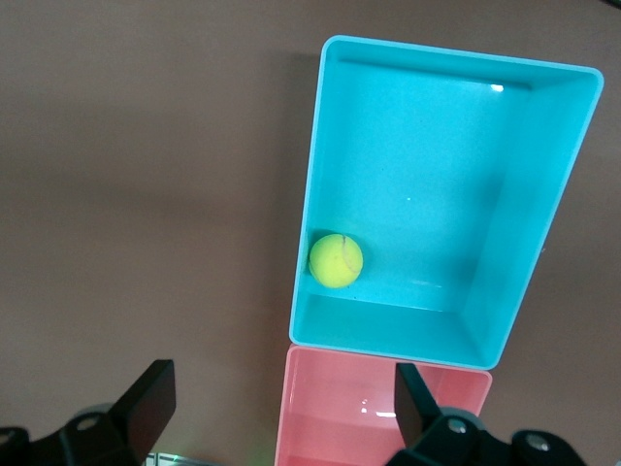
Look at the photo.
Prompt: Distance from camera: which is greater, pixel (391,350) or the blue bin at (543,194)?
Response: Pixel (391,350), by depth.

